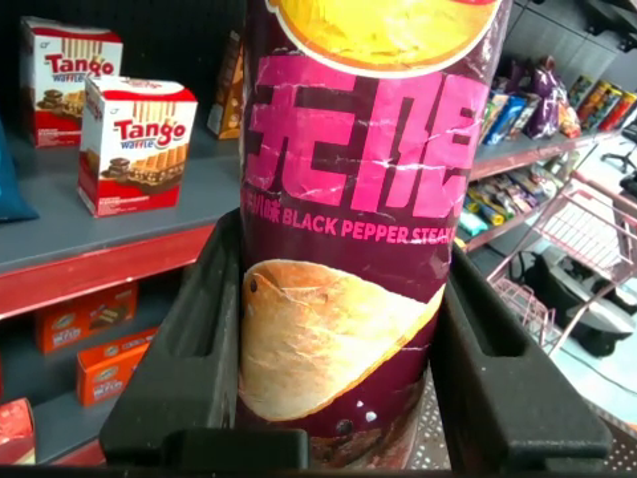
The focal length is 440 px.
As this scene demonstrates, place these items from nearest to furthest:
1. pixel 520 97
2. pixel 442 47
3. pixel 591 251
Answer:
pixel 442 47 → pixel 520 97 → pixel 591 251

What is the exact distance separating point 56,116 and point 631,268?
1.776 m

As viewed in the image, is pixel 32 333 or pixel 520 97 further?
pixel 520 97

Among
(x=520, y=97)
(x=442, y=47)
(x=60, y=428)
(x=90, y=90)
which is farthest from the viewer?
(x=520, y=97)

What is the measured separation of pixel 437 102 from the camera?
80mm

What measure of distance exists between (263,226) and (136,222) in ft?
1.258

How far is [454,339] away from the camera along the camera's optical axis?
0.092m

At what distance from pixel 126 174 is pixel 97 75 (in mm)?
152

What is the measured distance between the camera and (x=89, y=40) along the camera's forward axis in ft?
1.488

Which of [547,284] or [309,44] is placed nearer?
[309,44]

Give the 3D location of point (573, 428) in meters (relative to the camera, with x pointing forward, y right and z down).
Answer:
(0.071, 0.040, 0.030)

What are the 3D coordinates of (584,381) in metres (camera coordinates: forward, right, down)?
(1.777, 1.051, 0.567)

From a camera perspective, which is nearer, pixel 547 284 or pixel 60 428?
pixel 60 428

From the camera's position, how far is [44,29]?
0.427m

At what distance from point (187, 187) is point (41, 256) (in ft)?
0.617

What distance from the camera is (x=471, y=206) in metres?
1.661

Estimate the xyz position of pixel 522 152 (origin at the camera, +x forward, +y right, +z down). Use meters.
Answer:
(1.222, 0.555, -0.241)

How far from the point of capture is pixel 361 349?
9.2 cm

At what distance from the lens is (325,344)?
91 mm

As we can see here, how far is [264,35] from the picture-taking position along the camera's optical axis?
81 mm

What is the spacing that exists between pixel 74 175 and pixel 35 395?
1.231 feet

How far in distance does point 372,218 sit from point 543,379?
42 mm

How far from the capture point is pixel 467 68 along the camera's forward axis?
80mm
